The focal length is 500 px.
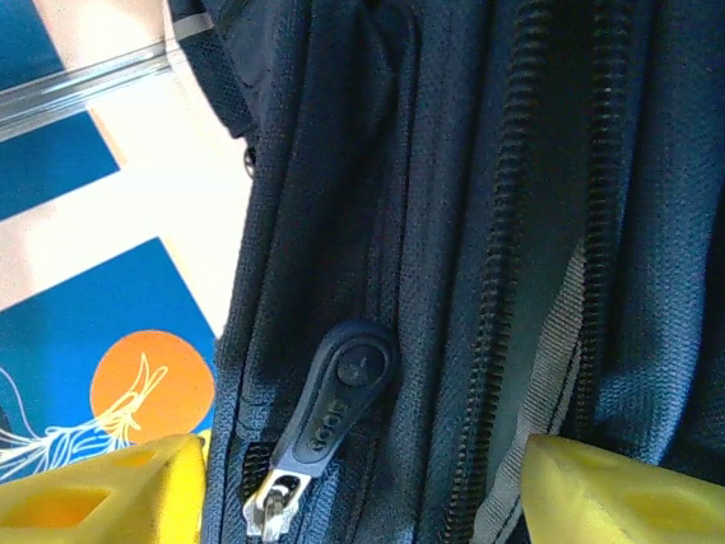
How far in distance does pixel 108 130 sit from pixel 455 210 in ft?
2.514

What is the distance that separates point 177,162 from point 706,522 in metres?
0.781

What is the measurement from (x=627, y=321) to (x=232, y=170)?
2.392 feet

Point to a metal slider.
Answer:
(272, 500)

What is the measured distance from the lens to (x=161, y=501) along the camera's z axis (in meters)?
0.074

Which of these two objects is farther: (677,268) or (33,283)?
(33,283)

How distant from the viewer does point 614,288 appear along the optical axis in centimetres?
8.6

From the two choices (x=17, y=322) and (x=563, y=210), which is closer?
(x=563, y=210)

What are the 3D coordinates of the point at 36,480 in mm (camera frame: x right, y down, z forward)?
(-47, 30, 71)

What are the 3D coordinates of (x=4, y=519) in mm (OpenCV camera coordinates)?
(-46, 31, 62)

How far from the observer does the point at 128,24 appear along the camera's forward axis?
65.3 cm

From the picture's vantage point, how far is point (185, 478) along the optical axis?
8.4cm

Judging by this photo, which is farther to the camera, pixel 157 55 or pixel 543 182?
pixel 157 55

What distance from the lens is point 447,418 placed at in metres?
0.097

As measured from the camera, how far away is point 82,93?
0.705 m

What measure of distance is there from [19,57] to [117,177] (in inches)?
7.10

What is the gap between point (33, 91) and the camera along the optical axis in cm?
67.1

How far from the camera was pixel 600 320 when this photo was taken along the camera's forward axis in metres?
0.085
